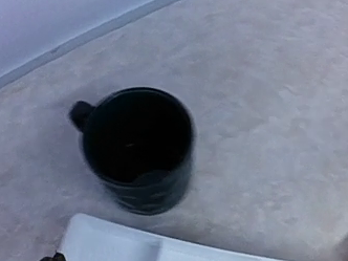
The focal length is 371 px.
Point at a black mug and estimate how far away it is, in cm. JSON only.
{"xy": [137, 148], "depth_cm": 34.4}
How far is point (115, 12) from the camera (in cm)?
49.3
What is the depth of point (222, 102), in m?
0.402
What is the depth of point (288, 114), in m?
0.396
